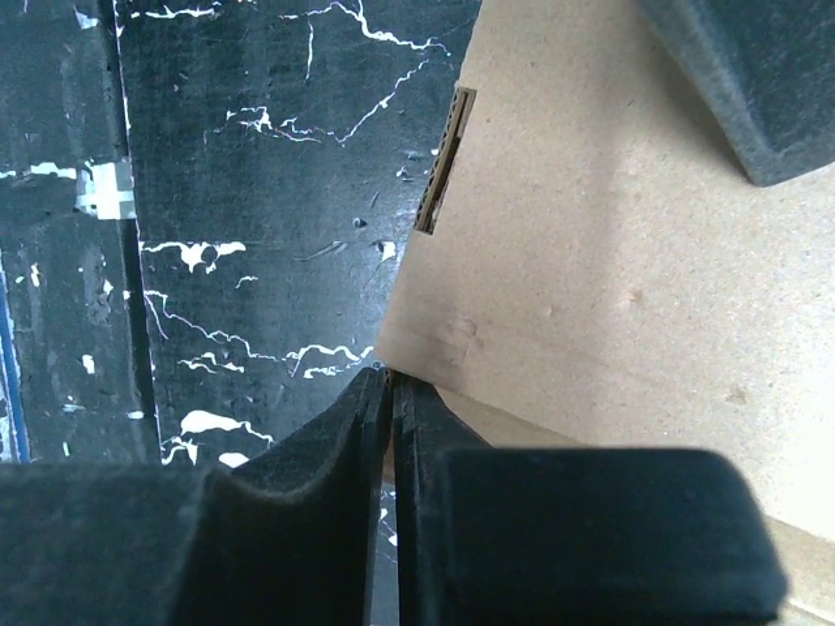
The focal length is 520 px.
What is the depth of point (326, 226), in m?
0.169
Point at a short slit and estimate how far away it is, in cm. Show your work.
Position in the image: (444, 157)
Opposite edges: (422, 231), (467, 87)
Size in pixels = √((467 - 422)² + (231 - 87)²) = 151 px
Real size ≈ 3.0 cm
Depth = focal length × real size / size in pixels = 520 × 3.0 / 151 = 10.3 cm
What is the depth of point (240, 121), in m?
0.171
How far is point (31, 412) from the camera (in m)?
0.218
